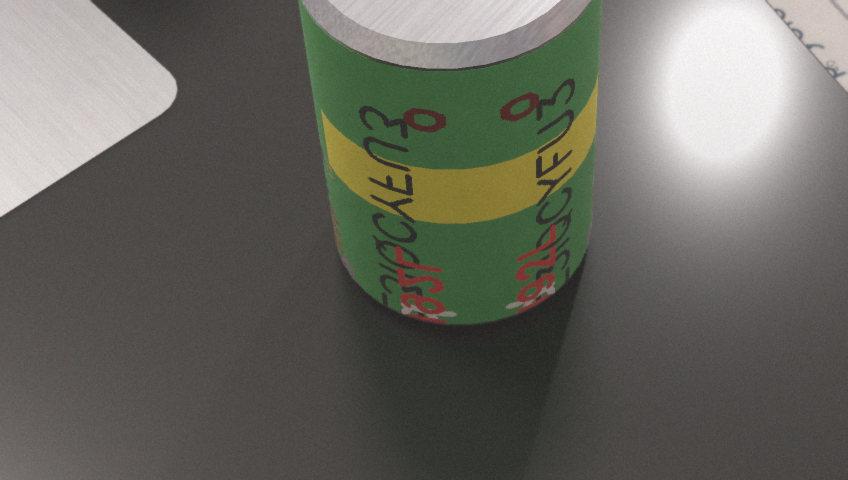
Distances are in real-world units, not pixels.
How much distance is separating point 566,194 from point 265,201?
10.4 centimetres

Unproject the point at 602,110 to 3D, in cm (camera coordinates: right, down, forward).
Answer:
(5.4, -4.0, 50.2)

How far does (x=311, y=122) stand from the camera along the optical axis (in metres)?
0.505

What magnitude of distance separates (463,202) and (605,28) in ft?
0.450

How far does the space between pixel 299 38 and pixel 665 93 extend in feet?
0.387

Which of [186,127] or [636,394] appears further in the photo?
[186,127]

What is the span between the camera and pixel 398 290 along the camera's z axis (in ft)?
1.461

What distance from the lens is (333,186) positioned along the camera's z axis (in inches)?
17.18

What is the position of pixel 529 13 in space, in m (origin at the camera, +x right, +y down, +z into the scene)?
(0.024, -0.052, 0.374)

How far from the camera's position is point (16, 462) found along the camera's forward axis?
17.20 inches

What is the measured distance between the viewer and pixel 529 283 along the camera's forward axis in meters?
0.443

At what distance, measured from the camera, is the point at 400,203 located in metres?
0.413

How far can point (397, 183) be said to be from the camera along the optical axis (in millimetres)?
407

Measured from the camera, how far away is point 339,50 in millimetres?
380

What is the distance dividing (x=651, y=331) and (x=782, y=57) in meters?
0.113

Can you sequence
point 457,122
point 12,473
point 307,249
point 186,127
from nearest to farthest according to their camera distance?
point 457,122
point 12,473
point 307,249
point 186,127

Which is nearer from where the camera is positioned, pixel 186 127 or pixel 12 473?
pixel 12 473

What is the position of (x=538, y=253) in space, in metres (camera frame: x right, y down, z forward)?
(0.030, 0.004, 0.435)

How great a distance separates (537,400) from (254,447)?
0.250ft

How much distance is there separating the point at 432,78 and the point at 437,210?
0.048 metres

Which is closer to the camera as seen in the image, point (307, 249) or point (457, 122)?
point (457, 122)

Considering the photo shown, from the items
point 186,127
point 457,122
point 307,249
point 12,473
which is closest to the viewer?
point 457,122

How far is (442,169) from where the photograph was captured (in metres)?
0.399
